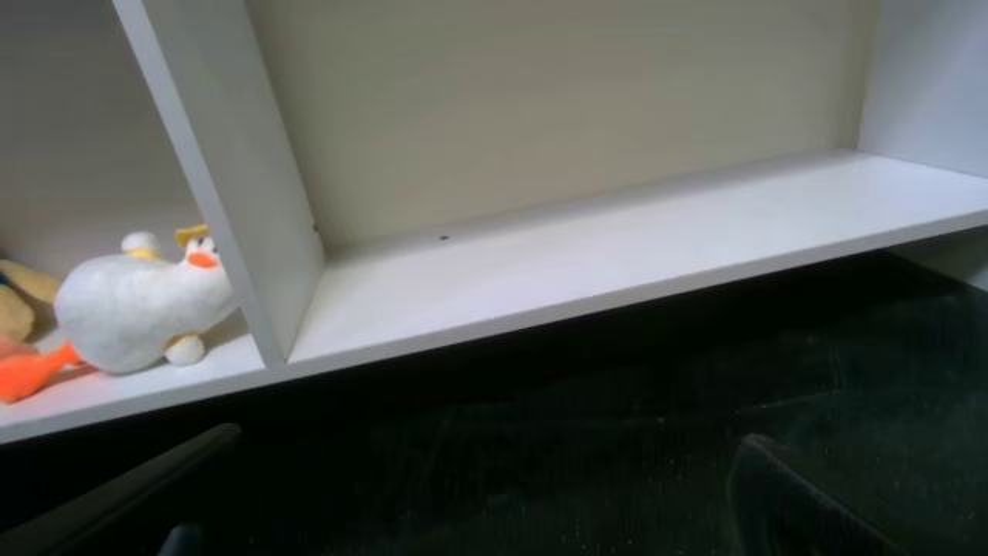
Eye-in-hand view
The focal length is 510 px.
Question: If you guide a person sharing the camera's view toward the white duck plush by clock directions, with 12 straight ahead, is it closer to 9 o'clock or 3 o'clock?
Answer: 9 o'clock

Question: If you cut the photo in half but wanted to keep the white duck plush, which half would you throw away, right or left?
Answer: right

